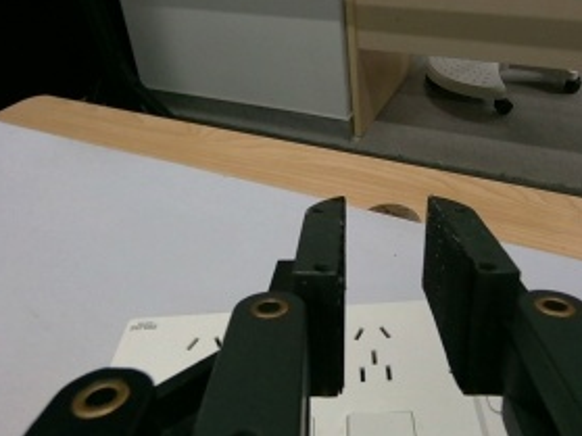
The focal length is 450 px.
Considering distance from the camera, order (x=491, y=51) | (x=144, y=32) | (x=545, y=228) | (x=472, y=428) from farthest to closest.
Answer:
(x=144, y=32), (x=491, y=51), (x=545, y=228), (x=472, y=428)

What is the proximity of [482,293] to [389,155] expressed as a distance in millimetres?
1505

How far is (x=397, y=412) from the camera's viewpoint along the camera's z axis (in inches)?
7.85

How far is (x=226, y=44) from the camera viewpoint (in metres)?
1.642

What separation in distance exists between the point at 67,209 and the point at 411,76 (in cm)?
184.0

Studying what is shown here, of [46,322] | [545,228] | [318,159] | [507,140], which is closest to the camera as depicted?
[46,322]

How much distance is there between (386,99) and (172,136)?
4.663 ft

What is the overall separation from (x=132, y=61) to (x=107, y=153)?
5.255 ft

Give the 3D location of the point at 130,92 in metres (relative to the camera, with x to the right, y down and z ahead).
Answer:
(-0.515, -0.408, 1.532)

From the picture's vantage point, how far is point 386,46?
139.1 centimetres

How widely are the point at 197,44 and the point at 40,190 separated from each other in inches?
55.99

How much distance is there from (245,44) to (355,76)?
41.4cm

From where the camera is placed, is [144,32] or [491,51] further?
[144,32]

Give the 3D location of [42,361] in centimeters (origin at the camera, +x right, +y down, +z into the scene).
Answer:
(-14.4, 8.4, 28.6)

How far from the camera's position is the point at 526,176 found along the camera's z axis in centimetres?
133.7

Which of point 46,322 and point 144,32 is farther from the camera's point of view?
point 144,32

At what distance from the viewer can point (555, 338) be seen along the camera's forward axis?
58mm

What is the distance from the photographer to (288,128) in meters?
1.709

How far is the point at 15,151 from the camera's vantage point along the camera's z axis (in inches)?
19.44

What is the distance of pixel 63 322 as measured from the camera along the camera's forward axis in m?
0.307

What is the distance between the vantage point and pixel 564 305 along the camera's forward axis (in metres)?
0.065

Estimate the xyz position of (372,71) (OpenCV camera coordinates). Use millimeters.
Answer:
(294, -525, 1591)
